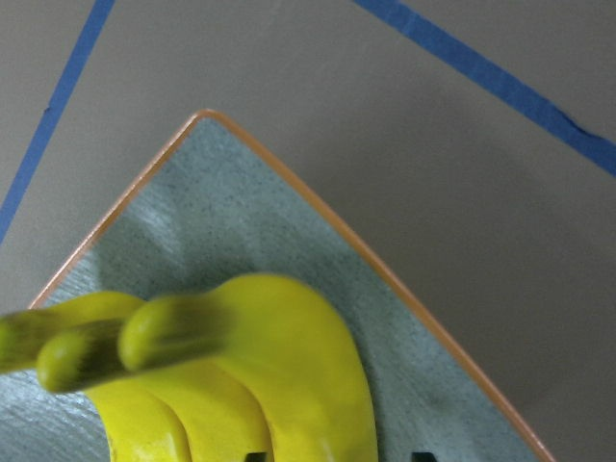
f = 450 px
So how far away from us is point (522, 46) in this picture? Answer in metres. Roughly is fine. approx. 0.18 m
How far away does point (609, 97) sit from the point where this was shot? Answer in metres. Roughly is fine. approx. 0.18 m
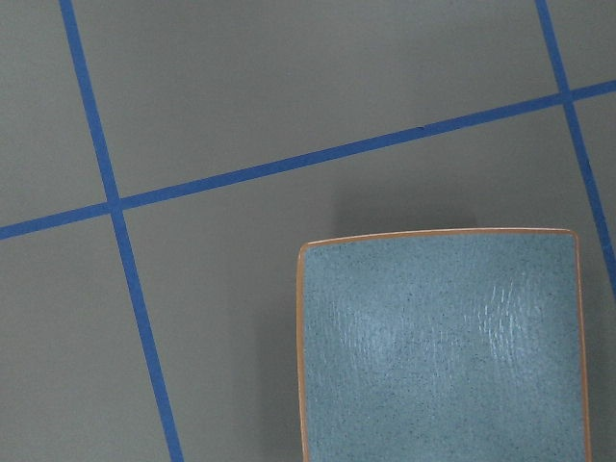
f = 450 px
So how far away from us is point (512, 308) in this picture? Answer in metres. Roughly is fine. approx. 0.33 m
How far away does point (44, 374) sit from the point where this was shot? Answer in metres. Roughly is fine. approx. 0.37 m
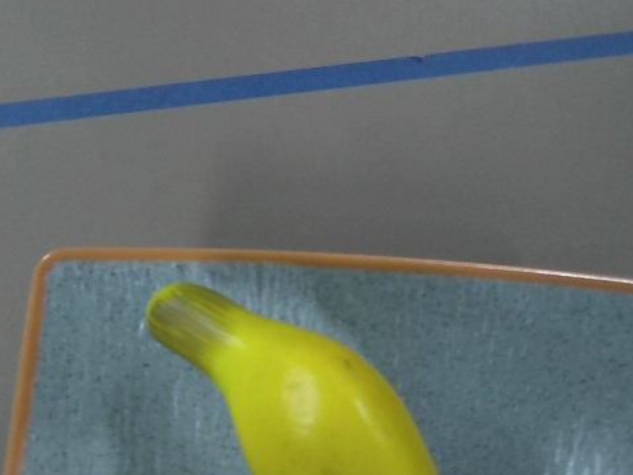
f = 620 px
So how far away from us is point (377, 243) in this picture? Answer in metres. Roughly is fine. approx. 0.24 m
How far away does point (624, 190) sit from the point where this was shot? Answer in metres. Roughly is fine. approx. 0.25 m
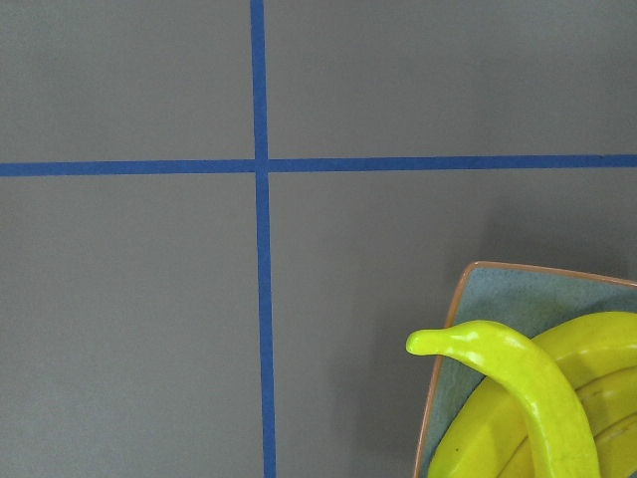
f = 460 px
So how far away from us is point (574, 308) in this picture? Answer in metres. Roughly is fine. approx. 0.33 m
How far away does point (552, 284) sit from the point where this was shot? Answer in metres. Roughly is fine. approx. 0.32 m
